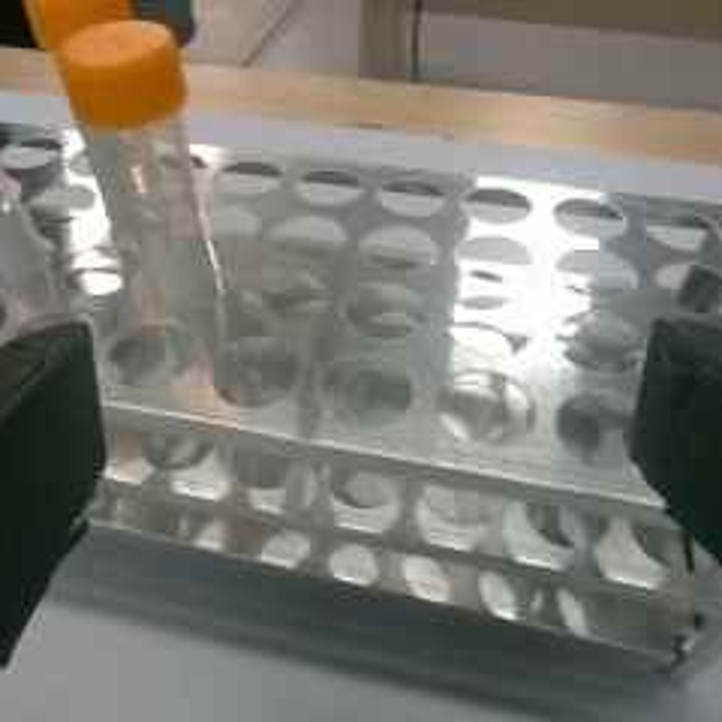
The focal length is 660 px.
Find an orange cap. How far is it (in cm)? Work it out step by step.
Position in the image: (121, 55)
Edges: (66, 91), (179, 57)
Size in the image = √((179 − 66)² + (91 − 57)²) = 118 px
Physical size ≈ 2.0 cm
Distance = focal length × physical size / size in the image = 660 × 2.0 / 118 = 11.2 cm
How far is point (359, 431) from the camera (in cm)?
12.7
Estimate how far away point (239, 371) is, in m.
0.137
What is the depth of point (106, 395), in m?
0.134
